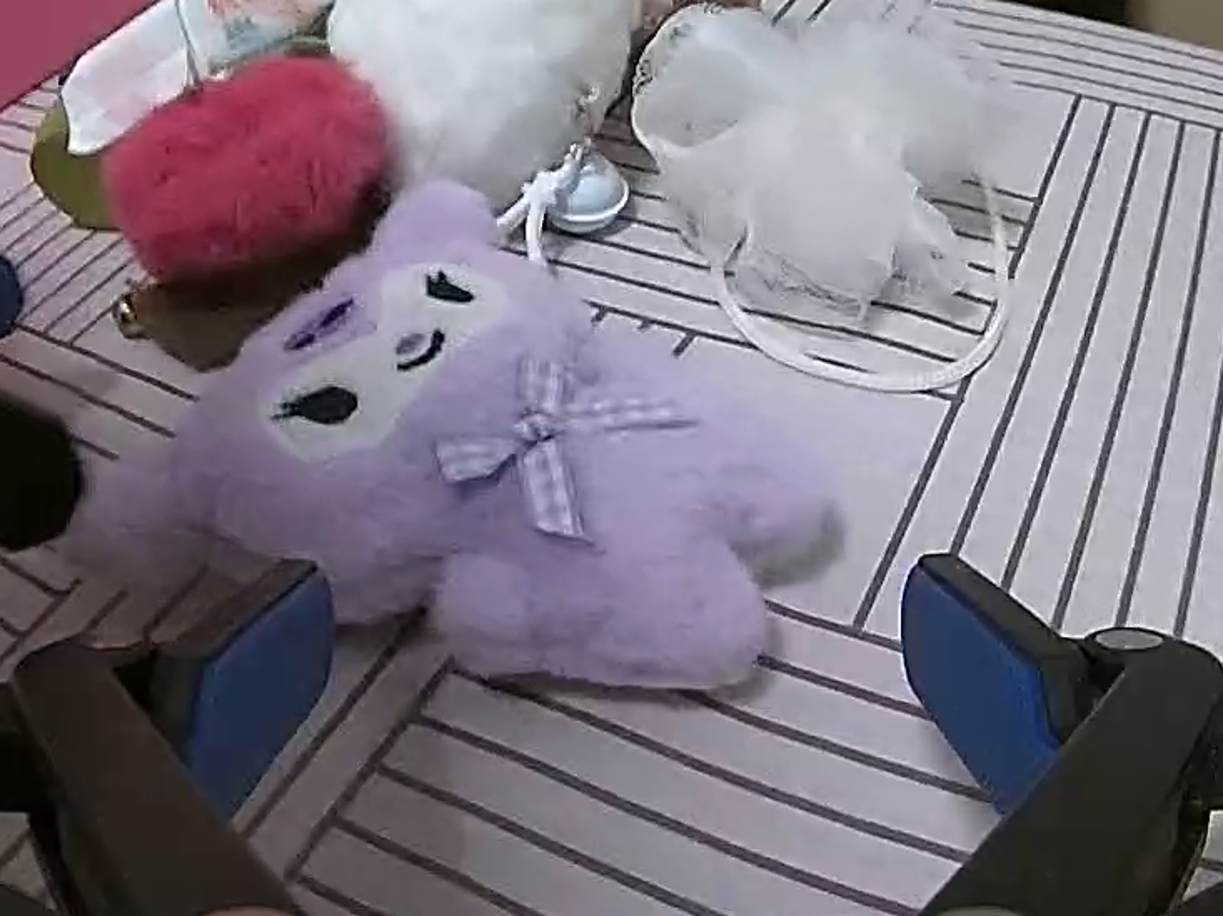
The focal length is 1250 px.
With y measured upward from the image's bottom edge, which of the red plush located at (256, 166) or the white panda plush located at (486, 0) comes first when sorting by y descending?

the white panda plush

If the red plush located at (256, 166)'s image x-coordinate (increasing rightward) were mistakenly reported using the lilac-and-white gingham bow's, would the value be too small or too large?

too large

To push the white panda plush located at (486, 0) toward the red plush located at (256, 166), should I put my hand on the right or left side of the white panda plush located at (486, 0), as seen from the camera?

right

